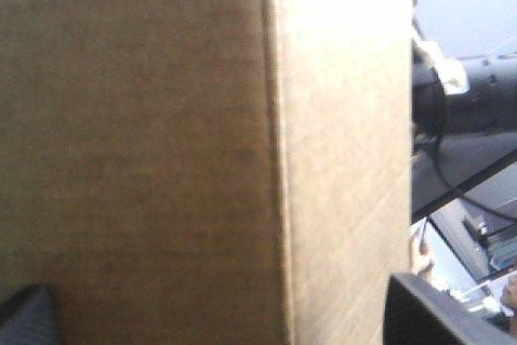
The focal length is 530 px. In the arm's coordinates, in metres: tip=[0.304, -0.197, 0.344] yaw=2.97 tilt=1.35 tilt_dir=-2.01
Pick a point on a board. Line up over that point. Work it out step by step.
Board: at (142, 161)
Going straight down, the gripper lands at: (221, 318)
Offset right in the picture ≈ -0.038 m
Offset up in the picture ≈ 0.011 m
Picture right, in the arm's axes = (cos(yaw), sin(yaw)) = (cos(2.97), sin(2.97)) = (-0.985, 0.171)
Picture up, in the arm's axes = (-sin(yaw), cos(yaw)) = (-0.171, -0.985)
Move = offset right × picture right + offset up × picture up = -0.038 × (-0.985, 0.171) + 0.011 × (-0.171, -0.985) = (0.036, -0.017) m
Target = tip + move = (0.304, -0.197) + (0.036, -0.017) = (0.340, -0.214) m
Length of the move = √(0.036² + (-0.017)²) = 0.040 m
Lined up already (within 0.02 m)? 0.040 ≥ 0.02, so no
